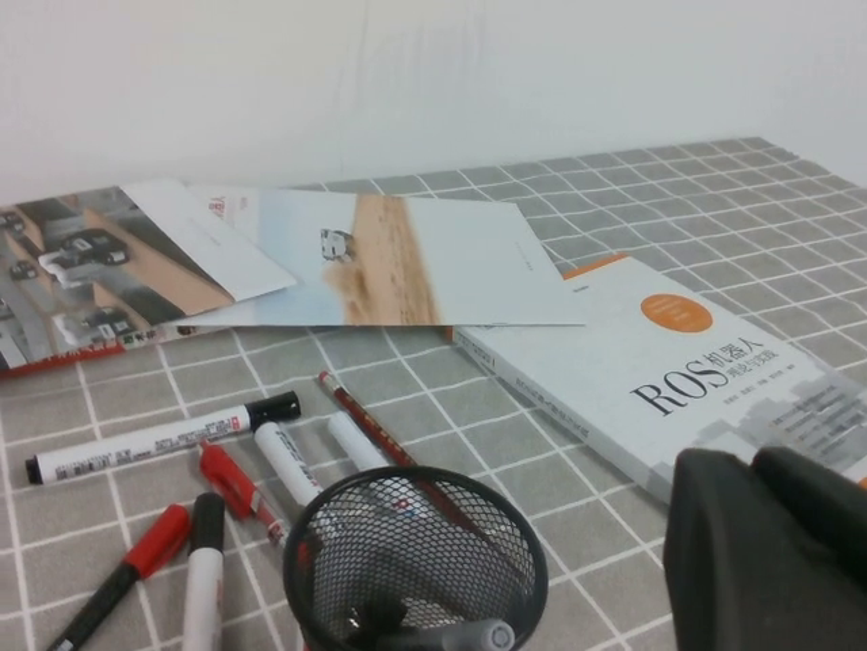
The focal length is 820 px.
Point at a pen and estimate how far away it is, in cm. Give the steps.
Position in the image: (115, 450)
Edges: (28, 472), (298, 405)
Size in pixels = √((298 − 28)² + (472 − 405)²) = 278 px
True size ≈ 14.3 cm
Depth = focal length × true size / size in pixels = 820 × 14.3 / 278 = 42.2 cm
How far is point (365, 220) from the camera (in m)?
0.668
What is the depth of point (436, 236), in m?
0.659
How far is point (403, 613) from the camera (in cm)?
34.0
